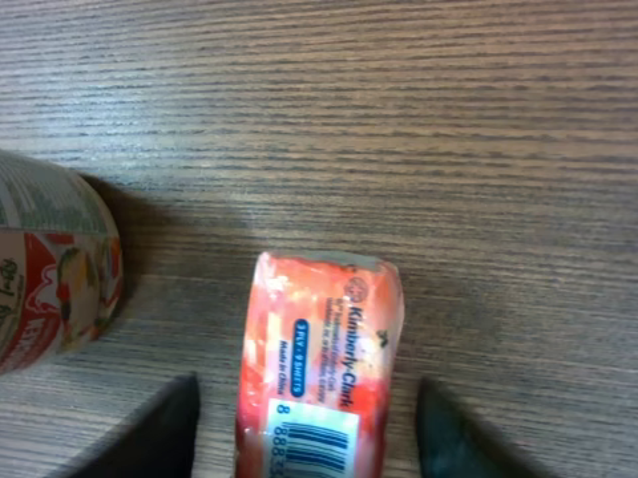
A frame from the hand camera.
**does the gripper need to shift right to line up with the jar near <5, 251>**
No

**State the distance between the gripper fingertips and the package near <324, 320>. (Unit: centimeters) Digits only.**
2.8

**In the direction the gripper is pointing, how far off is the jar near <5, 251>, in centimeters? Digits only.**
1.3

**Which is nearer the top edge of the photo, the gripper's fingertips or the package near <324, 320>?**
The package near <324, 320>

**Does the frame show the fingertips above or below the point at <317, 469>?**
Above

